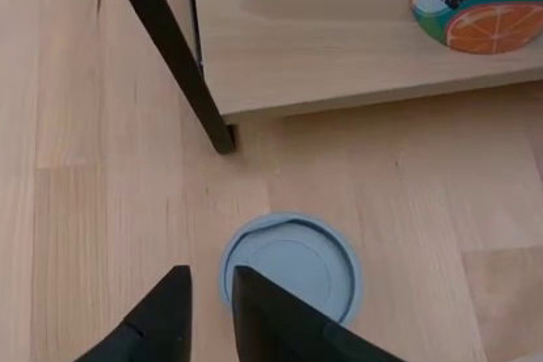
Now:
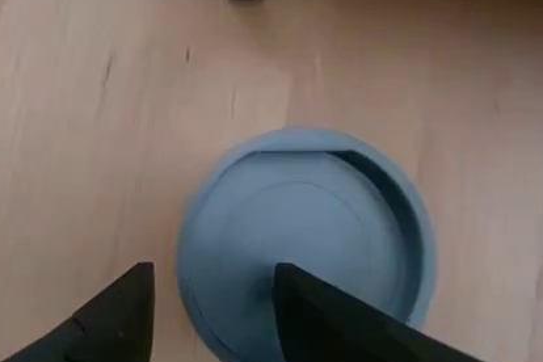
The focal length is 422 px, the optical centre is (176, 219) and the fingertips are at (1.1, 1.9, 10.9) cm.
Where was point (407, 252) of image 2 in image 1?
[348, 270]
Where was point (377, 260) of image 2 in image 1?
[333, 276]
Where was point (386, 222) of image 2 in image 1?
[334, 253]
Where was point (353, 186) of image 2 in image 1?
[311, 238]
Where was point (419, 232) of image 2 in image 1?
[349, 258]
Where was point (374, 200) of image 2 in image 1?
[325, 242]
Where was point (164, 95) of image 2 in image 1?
[199, 214]
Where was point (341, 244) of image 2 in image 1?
[308, 270]
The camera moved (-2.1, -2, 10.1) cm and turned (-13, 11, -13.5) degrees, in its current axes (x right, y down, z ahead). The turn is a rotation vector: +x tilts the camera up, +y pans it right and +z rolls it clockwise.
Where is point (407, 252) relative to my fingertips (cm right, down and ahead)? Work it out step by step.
Match in image 1: (348, 270)
Lens distortion: small
With the camera's turn undone = (348, 270) rotated by (13, -11, 13.5) degrees = (254, 201)
Parallax in x = 254 - 407 = -153 px
Pixels from centre = 254 - 176 = 78 px
Depth = (focal length × move right - pixels from centre × move ahead) / parallax = (422 × (-2.1) - 78 × 10.1) / (-153) = (-886.2 - 787.8) / (-153) = -1674 / (-153) = 10.9 cm
Right of the camera = (x - centre x) × depth / focal length = (407 - 176) × 10.9 / 422 = 6.0 cm
Down from the camera = (y - centre y) × depth / focal length = (252 - 219) × 10.9 / 422 = 0.9 cm
Offset = (right, down, depth) - fingertips = (6.0, 0.9, 10.9) - (1.1, 1.9, 10.9) = (4.9, -1.0, 0.0) cm
Between the fingers? maybe
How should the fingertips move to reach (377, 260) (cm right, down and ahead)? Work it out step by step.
Match in image 1: (333, 276)
Lens distortion: small
With the camera's turn undone = (333, 276) rotated by (13, -11, 13.5) degrees = (240, 204)
Parallax in x = 240 - 377 = -137 px
Pixels from centre = 240 - 176 = 64 px
Depth = (focal length × move right - pixels from centre × move ahead) / parallax = (422 × (-2.1) - 64 × 10.1) / (-137) = (-886.2 - 646.4) / (-137) = -1532.6 / (-137) = 11.2 cm
Right of the camera = (x - centre x) × depth / focal length = (377 - 176) × 11.2 / 422 = 5.3 cm
Down from the camera = (y - centre y) × depth / focal length = (260 - 219) × 11.2 / 422 = 1.1 cm
Offset = (right, down, depth) - fingertips = (5.3, 1.1, 11.2) - (1.1, 1.9, 10.9) = (4.2, -0.8, 0.3) cm
Between the fingers? maybe
